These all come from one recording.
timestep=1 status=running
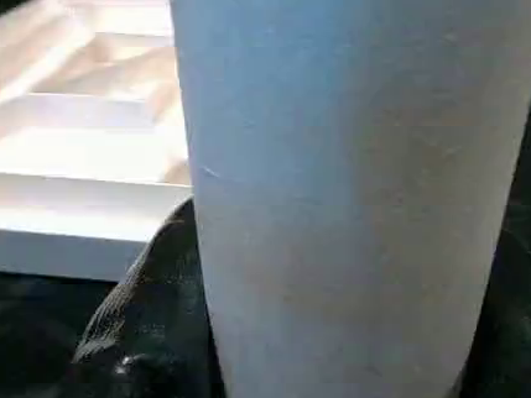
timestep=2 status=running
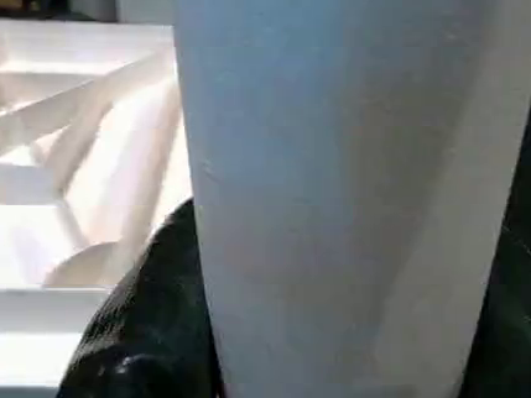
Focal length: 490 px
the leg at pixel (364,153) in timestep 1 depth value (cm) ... 5.0
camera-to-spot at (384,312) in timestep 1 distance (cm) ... 6.0
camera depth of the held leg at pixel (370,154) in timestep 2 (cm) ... 5.1
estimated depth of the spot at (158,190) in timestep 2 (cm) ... 36.2
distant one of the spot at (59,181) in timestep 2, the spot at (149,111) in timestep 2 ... spot at (149,111) in timestep 2
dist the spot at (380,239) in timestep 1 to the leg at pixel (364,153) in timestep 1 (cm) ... 1.1
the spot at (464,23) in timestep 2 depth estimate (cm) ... 4.5
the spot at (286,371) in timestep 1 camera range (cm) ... 6.6
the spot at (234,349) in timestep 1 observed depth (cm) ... 6.9
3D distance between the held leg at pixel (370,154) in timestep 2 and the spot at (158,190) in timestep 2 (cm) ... 32.4
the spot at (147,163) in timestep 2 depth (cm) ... 39.5
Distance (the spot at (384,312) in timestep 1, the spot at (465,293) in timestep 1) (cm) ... 1.3
